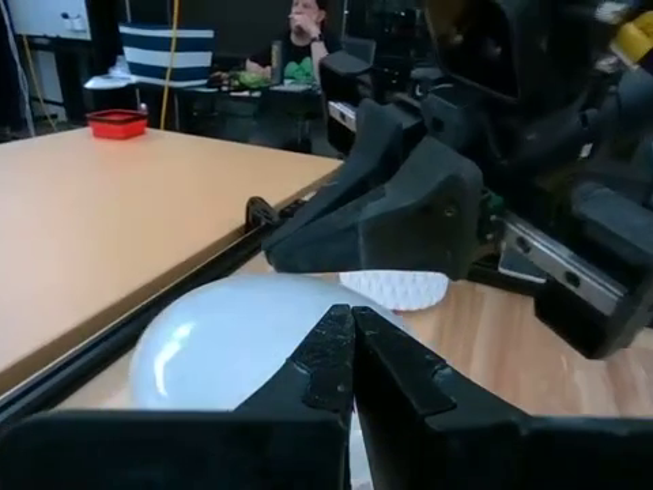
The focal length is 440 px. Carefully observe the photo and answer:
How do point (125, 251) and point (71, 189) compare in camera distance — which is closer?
point (125, 251)

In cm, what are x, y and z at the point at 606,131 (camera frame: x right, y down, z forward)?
(11.9, -4.9, 19.6)

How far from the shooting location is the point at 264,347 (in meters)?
0.145

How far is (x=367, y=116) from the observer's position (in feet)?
0.631

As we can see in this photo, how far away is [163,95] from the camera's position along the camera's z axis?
7.285ft

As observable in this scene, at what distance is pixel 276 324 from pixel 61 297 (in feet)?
1.280

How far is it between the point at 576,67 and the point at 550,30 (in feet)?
0.070

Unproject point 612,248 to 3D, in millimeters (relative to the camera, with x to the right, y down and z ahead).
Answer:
(87, 1, 139)

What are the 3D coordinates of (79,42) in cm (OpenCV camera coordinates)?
(-188.4, -154.3, 323.4)

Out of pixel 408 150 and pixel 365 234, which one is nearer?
pixel 365 234

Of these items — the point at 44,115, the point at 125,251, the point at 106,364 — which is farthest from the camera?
the point at 44,115

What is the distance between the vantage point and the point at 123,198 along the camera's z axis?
705 mm

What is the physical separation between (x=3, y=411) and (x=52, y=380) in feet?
0.117

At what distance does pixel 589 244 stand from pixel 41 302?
47.5 cm

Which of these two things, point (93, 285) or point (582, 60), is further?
point (93, 285)

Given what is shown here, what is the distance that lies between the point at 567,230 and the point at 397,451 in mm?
117

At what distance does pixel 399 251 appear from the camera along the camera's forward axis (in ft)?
0.583

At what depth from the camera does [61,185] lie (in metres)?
0.739

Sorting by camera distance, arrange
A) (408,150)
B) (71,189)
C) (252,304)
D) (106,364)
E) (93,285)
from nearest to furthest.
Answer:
(252,304) → (408,150) → (106,364) → (93,285) → (71,189)

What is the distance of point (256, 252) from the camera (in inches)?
21.89

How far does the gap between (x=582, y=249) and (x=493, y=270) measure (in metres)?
0.387

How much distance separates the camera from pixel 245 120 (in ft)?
7.405

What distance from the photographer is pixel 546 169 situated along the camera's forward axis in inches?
7.22
